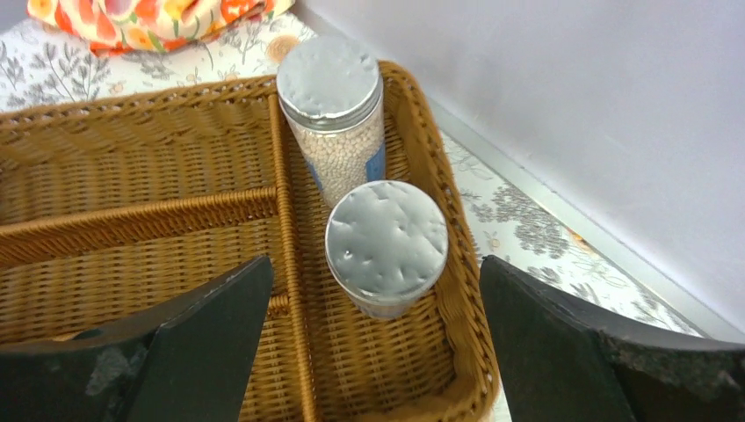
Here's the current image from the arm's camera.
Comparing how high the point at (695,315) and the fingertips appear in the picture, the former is lower.
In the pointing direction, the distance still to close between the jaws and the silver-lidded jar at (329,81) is 105 millimeters.
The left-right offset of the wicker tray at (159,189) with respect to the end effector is 197 millimeters left.
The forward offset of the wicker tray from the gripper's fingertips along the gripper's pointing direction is 156 millimeters.
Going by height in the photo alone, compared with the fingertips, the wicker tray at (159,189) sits higher.
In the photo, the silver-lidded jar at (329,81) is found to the left of the gripper.
